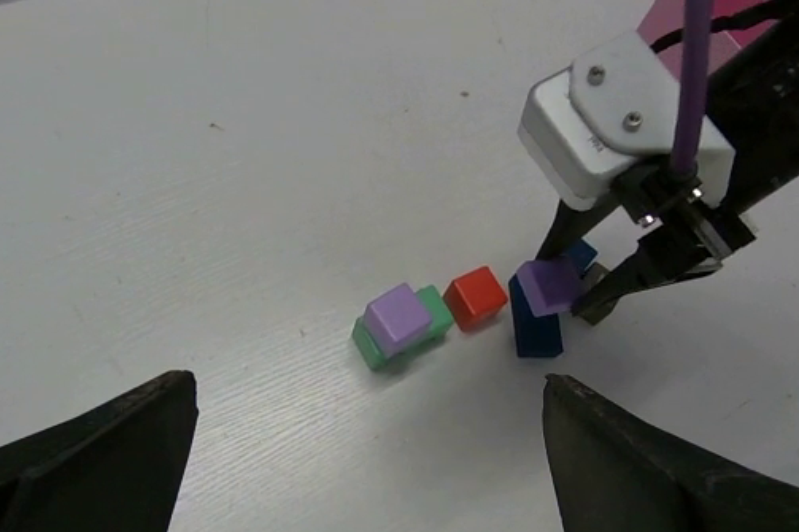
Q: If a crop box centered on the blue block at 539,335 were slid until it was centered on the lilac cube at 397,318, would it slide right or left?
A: Left
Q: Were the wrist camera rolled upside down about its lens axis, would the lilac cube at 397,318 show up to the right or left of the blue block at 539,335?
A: Right
